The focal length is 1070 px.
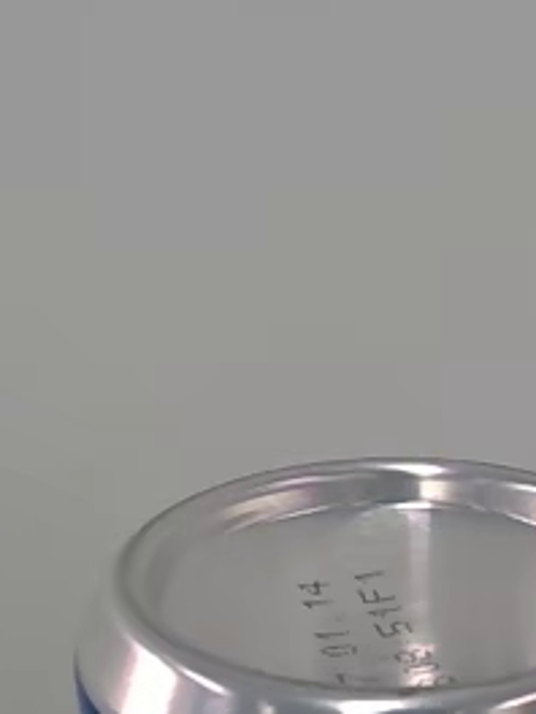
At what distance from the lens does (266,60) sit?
266 millimetres

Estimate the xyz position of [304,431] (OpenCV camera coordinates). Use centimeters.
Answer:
(1.0, 1.9, 27.6)

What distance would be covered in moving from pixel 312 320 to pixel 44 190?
0.254 feet

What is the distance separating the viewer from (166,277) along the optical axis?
0.924 ft

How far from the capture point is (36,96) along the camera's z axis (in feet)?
0.942

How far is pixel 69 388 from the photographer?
297 mm

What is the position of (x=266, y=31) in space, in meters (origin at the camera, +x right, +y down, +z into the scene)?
(0.001, -0.075, 0.266)

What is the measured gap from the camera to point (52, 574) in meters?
0.309

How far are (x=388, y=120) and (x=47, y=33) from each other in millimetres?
89

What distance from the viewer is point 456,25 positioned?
0.250 meters

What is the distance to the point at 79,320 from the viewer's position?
292 mm

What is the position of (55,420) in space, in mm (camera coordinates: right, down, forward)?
(-57, 18, 300)

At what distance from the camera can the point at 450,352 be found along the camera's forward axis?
25.9 centimetres

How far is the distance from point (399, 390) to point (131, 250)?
77mm

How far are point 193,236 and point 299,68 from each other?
0.155ft

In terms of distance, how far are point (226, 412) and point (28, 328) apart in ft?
0.194

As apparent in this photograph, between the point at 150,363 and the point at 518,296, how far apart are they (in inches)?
3.83

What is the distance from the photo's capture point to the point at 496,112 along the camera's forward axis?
0.816 ft
